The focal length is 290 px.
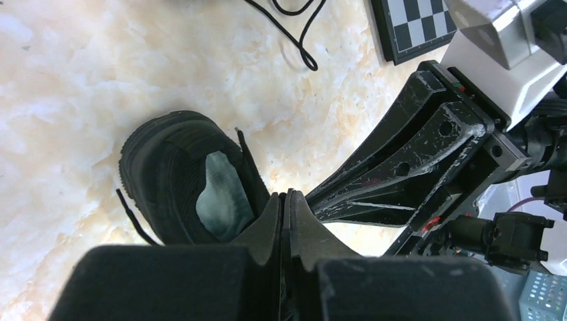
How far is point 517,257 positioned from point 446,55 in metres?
0.385

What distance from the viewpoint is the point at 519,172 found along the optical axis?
7.27 inches

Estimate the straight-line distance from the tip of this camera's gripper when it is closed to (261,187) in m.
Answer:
0.066

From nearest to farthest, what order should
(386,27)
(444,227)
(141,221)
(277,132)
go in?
(141,221), (277,132), (386,27), (444,227)

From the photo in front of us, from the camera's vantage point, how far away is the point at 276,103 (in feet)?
1.050

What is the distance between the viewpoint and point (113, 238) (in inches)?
9.31

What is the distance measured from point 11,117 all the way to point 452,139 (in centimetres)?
28.2

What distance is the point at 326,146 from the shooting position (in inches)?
14.32

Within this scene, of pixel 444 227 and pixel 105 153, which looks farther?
pixel 444 227

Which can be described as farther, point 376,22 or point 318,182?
point 376,22

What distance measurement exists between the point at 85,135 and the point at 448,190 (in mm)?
263

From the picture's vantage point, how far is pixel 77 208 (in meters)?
0.222

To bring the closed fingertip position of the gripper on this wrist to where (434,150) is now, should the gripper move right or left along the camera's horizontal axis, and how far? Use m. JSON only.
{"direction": "right", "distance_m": 0.078}

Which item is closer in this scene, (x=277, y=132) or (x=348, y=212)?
(x=348, y=212)

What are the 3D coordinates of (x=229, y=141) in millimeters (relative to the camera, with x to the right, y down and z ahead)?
(-36, -12, 179)

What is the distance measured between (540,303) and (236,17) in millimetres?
924

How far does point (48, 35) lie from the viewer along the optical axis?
0.208 meters

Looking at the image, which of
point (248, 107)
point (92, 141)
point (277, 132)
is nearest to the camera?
point (92, 141)

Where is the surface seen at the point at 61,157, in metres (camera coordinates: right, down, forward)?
(-0.171, -0.002, 0.215)

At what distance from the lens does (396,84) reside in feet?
1.440

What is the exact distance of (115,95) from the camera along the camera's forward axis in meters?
0.234

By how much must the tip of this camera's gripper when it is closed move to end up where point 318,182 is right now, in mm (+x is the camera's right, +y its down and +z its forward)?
(38, 7, 210)

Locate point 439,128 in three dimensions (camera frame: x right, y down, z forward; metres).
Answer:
(0.080, -0.017, 0.152)

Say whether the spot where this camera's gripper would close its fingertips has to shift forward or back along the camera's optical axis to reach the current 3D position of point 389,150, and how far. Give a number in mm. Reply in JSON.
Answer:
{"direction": "forward", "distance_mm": 33}

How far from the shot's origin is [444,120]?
0.488 feet

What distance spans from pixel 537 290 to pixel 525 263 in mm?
469

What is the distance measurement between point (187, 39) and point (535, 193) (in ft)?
1.077
